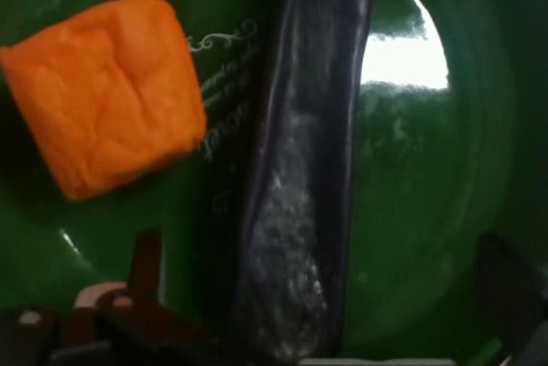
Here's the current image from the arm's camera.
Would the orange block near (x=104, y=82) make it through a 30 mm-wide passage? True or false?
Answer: false
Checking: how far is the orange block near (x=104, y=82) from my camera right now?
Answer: Roughly 191 mm from the viewpoint.
